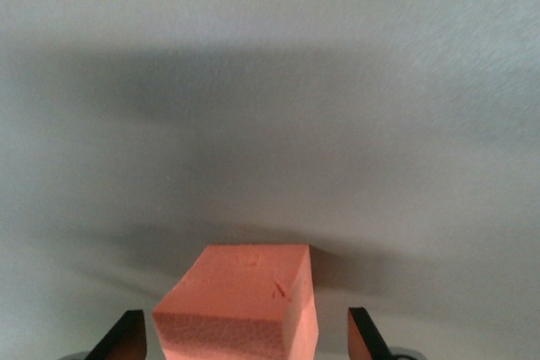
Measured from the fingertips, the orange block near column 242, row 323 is 4 cm away.
